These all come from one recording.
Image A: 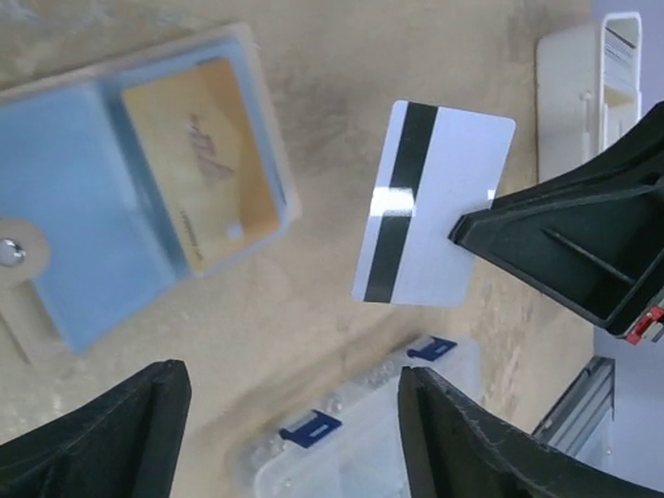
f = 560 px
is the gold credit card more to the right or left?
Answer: left
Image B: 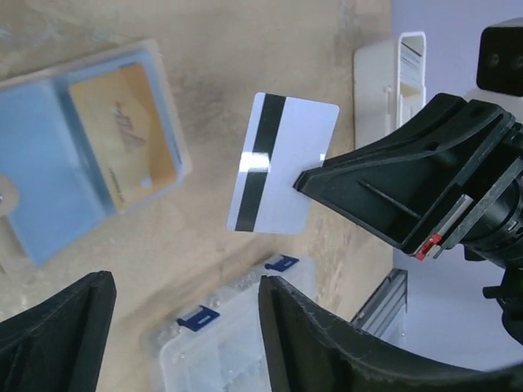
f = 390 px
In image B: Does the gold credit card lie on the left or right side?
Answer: left
